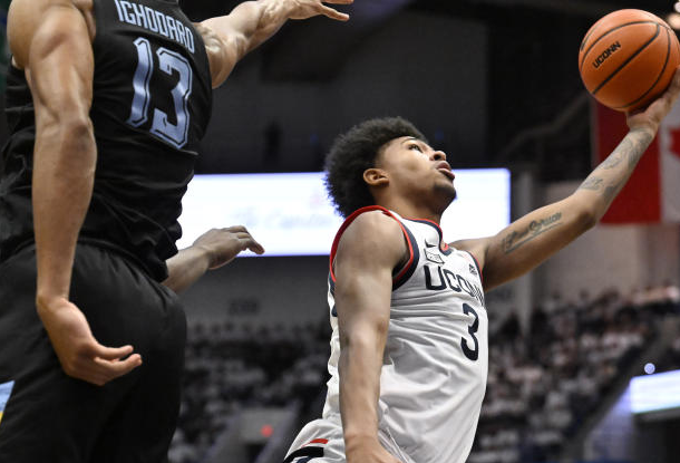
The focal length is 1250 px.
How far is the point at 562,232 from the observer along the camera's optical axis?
3827 millimetres

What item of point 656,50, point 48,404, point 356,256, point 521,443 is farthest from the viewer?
point 521,443

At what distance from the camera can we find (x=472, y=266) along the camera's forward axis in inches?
143

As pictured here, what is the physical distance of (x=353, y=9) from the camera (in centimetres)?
2201

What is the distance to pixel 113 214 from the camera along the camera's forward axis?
8.25 ft

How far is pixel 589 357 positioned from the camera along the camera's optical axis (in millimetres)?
21020

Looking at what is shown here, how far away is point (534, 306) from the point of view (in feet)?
78.3

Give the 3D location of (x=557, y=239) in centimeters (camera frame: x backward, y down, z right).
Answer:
(-382, 2, 66)

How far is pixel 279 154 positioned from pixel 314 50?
7.20 feet

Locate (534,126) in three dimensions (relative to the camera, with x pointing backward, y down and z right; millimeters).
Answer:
(-23871, -1991, 3692)

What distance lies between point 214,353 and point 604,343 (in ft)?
23.9

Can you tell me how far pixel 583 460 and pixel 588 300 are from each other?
4.53 meters

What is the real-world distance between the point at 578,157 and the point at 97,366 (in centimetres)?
2171

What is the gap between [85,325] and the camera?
231cm

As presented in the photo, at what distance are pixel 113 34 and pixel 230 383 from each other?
20416 millimetres

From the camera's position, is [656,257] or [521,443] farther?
[656,257]

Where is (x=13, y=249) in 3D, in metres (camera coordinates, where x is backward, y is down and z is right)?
(-2.51, 0.04, -0.66)

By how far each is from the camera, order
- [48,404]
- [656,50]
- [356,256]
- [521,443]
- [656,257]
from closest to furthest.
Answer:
[48,404]
[356,256]
[656,50]
[521,443]
[656,257]

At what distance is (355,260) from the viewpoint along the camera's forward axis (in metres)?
3.30

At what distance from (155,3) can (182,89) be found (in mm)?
202

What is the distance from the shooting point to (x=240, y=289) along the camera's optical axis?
25.1m
